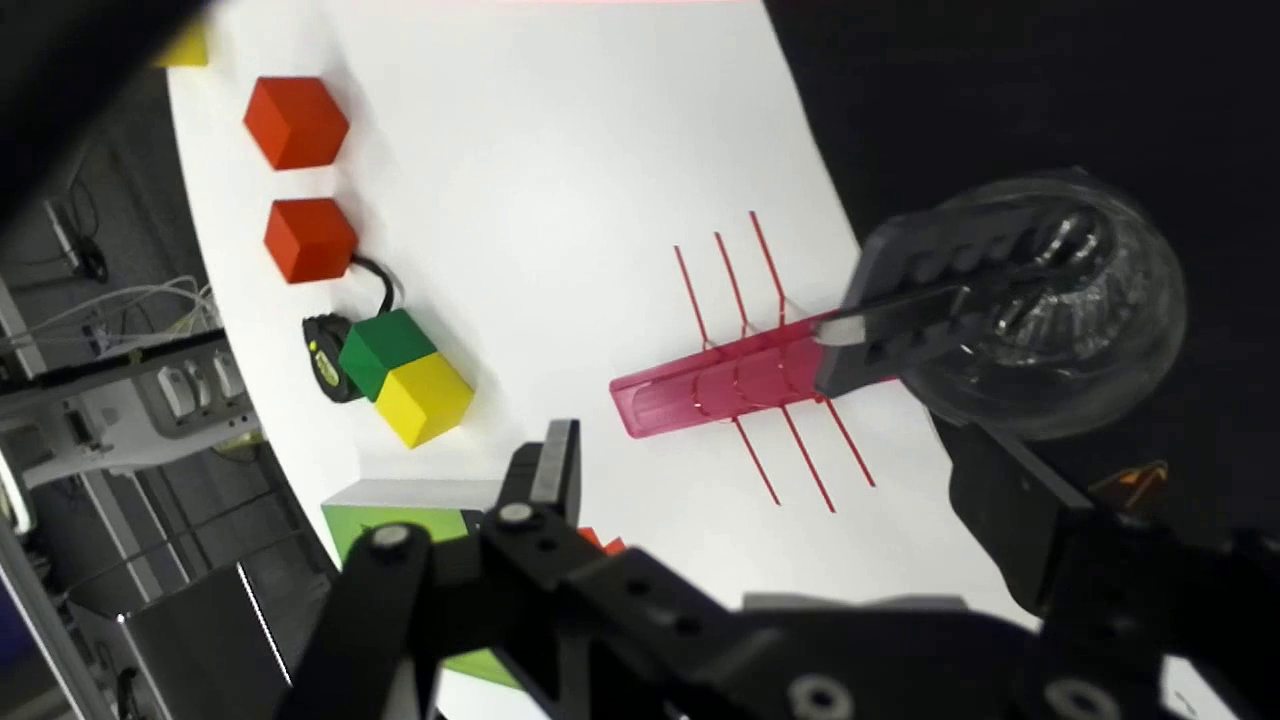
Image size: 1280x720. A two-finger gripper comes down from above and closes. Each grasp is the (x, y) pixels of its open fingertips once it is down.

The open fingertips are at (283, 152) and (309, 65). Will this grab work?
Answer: Yes

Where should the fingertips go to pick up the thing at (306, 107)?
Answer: [[283, 69], [324, 176]]

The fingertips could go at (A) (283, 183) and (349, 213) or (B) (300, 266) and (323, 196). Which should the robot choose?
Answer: B

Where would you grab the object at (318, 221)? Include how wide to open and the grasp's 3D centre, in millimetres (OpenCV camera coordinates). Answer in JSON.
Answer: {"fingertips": [[297, 184], [319, 288]], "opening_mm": 88, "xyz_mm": [-271, -102, 578]}

